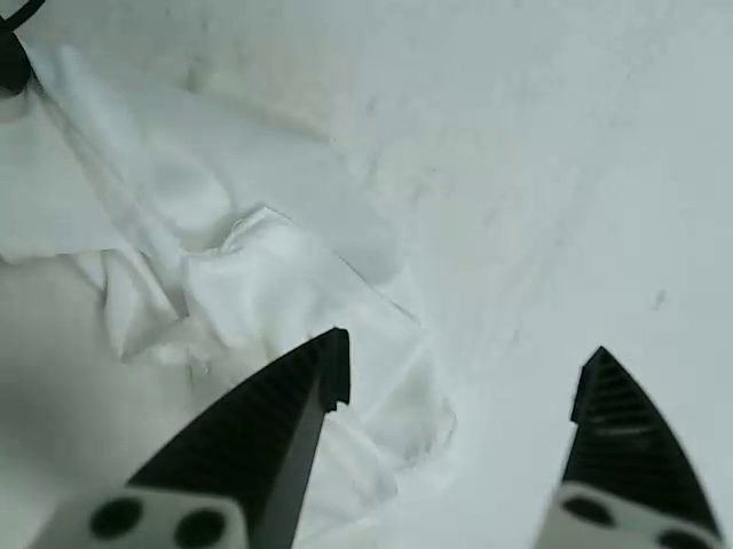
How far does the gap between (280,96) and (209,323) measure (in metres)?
0.12

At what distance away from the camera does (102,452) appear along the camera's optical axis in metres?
0.27

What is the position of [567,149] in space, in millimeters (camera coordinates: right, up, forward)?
(97, 65, 266)

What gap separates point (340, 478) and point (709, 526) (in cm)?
22.7

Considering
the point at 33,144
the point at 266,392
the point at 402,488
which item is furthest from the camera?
the point at 402,488

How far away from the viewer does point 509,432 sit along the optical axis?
28.5cm

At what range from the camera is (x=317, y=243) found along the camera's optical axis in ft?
0.86

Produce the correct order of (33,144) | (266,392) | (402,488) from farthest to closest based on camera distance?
1. (402,488)
2. (33,144)
3. (266,392)

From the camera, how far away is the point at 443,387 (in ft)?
0.91

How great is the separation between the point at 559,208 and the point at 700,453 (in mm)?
166

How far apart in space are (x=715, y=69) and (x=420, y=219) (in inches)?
6.73

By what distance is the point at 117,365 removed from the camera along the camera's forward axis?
260 millimetres

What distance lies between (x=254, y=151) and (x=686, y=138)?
0.22 meters

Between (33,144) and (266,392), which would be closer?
(266,392)

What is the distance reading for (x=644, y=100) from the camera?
0.871ft

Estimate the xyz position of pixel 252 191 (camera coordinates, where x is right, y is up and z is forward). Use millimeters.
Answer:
(-62, 41, 255)

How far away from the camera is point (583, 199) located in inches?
10.62

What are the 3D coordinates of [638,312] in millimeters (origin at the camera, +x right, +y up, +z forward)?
(141, -21, 281)

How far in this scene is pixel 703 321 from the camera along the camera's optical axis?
0.28 meters

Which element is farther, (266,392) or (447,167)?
(447,167)

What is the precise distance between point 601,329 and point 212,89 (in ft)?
0.77

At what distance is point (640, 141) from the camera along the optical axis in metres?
0.27

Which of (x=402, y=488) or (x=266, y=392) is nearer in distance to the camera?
(x=266, y=392)
